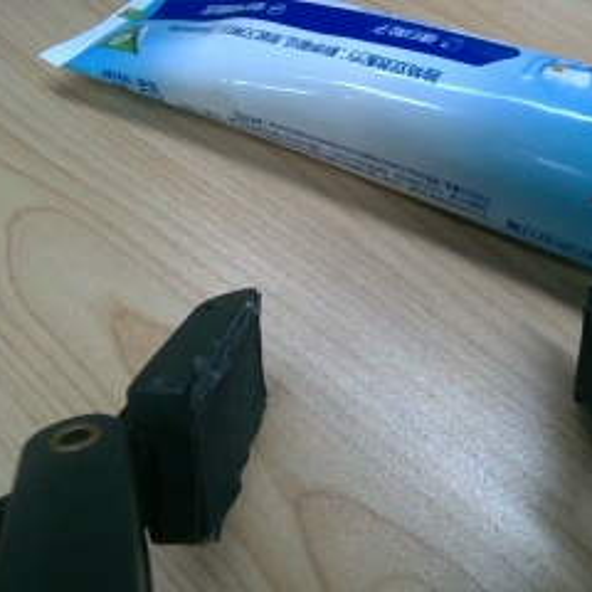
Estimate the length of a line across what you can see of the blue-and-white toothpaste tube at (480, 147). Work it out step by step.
Actual span ≈ 3.6 cm
Edges: (461, 216), (510, 45)
Apparent span = √((510 − 461)² + (216 − 45)²) = 178 px
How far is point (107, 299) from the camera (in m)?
0.119
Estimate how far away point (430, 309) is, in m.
0.117
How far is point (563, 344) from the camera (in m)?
0.112
